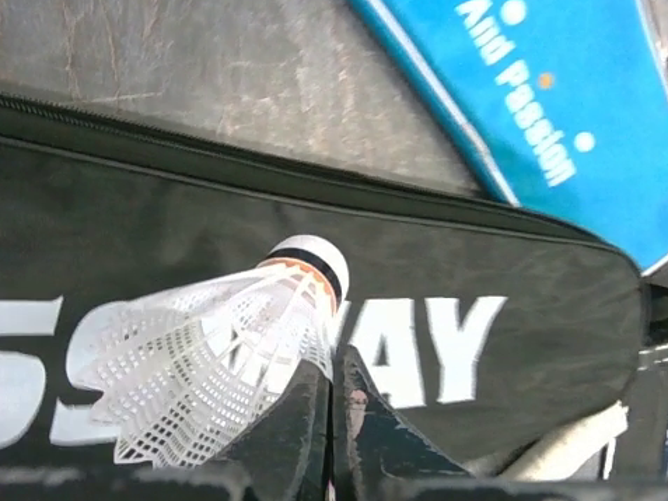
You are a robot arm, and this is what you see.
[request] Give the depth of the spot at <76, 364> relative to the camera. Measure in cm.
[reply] 20.4
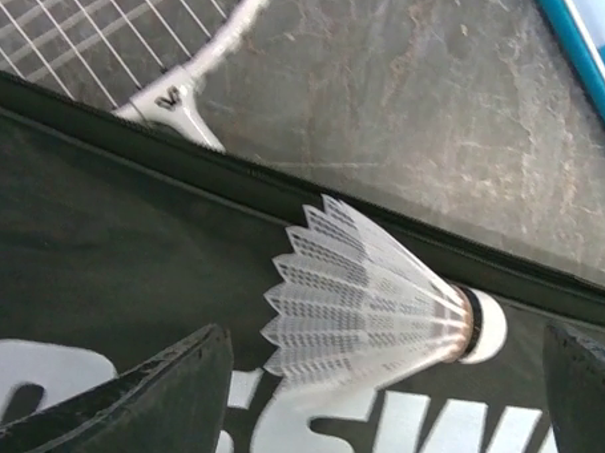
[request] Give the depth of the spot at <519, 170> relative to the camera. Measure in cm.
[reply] 24.9
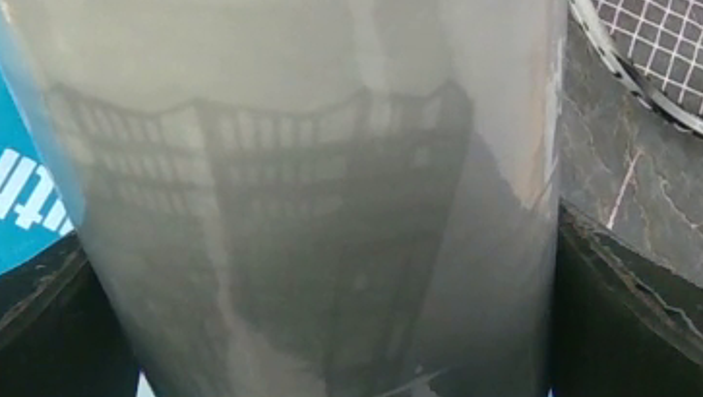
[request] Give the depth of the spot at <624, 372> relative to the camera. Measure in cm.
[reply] 9.9
